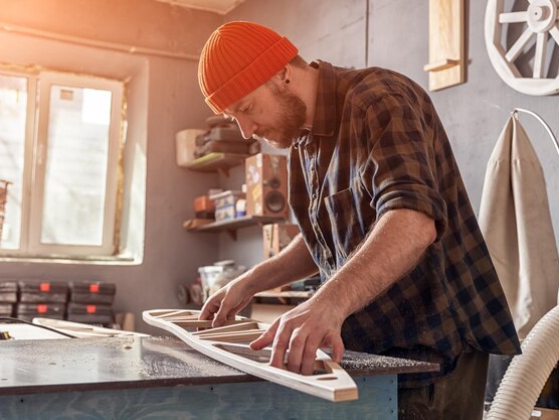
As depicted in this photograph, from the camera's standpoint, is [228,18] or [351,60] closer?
[351,60]

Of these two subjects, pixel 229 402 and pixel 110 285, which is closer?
pixel 229 402

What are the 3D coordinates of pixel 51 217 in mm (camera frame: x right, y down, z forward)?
(-1688, 52, 5583)

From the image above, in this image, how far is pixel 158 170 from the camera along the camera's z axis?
558cm

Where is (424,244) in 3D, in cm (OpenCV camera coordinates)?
(28, 6, 143)

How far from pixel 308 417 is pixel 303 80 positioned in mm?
848

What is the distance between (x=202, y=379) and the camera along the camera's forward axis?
3.99ft

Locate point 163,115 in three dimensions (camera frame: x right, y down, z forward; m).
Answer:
(-0.86, -0.70, 5.60)

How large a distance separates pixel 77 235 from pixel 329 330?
4734 millimetres

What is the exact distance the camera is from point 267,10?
5273 mm

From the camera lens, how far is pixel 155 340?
6.02ft

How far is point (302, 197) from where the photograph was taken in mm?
2075

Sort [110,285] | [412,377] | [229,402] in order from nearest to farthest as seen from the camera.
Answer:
[229,402] → [412,377] → [110,285]

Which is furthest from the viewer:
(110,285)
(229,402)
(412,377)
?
(110,285)

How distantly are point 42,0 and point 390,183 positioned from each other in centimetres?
446

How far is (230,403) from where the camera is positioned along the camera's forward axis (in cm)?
128

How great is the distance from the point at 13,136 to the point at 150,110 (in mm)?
1027

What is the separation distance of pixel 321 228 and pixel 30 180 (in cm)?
417

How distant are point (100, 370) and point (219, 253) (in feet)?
14.7

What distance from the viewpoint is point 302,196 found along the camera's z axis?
2075 mm

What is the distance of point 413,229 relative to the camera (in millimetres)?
1418

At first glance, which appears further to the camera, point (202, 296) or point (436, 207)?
point (202, 296)

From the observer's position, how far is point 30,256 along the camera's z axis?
5.42m
